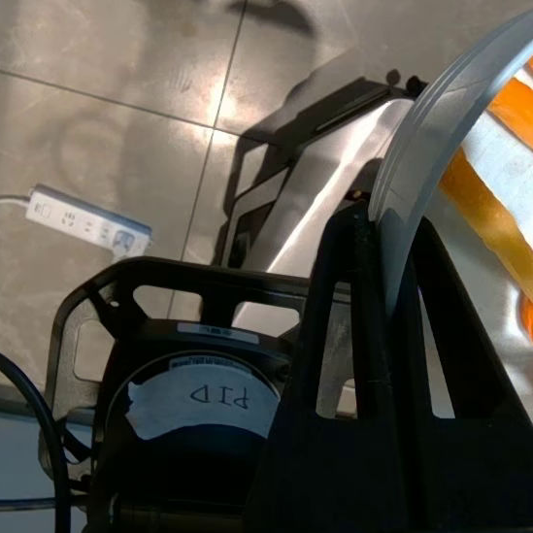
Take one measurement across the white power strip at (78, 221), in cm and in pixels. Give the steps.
Real span ≈ 21.2 cm
Opposite edges: (29, 202), (147, 248)
Apparent span = √((147 − 29)² + (248 − 202)²) = 127 px
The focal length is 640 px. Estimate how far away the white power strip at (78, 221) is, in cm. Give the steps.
Distance from the camera = focal length × real span ÷ apparent span = 640 × 21.2 ÷ 127 = 106.8 cm
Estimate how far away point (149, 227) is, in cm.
116.4
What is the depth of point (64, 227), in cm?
111.0
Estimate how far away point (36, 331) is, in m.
1.224
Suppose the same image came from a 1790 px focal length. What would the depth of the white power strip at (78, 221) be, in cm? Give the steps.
Distance from the camera = focal length × real span ÷ apparent span = 1790 × 21.2 ÷ 127 = 298.8 cm
